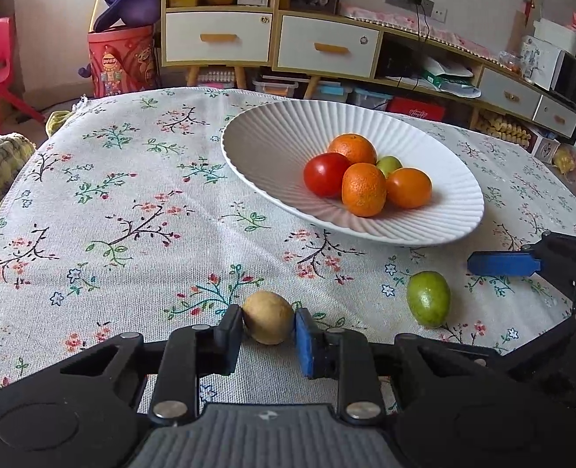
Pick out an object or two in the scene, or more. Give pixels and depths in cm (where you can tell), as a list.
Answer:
- red tomato (325, 174): 23.0 cm
- red bin (122, 60): 91.9 cm
- green fruit (388, 164)
- small tan fruit (268, 317): 14.0 cm
- white ribbed plate (260, 145): 25.6 cm

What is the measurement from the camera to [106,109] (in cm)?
30.7

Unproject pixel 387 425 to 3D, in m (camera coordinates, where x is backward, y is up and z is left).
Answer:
(-0.057, -0.039, -0.021)

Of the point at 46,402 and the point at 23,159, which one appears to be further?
the point at 23,159

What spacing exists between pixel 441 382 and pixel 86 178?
0.274 meters

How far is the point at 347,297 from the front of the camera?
187mm

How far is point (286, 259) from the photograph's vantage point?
0.199 metres

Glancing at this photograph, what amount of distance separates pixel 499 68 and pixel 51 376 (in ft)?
5.525

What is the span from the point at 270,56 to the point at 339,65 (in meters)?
0.253

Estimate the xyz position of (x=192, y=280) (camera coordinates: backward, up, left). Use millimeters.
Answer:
(-179, -26, 54)

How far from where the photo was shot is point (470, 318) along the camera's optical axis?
7.39 inches

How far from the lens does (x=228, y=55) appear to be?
3.285ft

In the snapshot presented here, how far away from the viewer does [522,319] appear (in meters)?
0.188

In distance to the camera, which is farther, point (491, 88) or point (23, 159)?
point (491, 88)

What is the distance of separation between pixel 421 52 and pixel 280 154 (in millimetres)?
1291

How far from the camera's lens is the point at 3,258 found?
15.6 centimetres

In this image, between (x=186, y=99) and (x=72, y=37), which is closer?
(x=186, y=99)

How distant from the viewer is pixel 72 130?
0.269 meters
